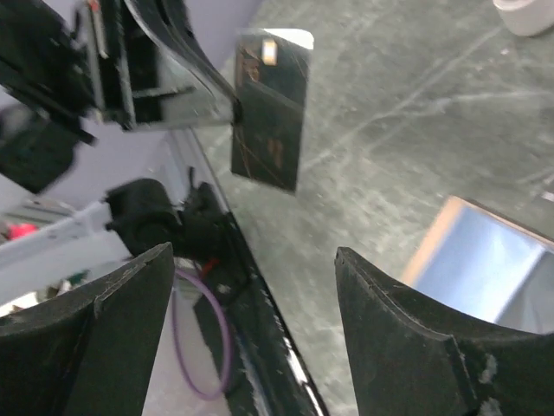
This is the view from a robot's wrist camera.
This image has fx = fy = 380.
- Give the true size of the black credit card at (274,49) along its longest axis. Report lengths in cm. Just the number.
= 8.4
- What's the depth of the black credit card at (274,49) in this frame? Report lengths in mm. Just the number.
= 201
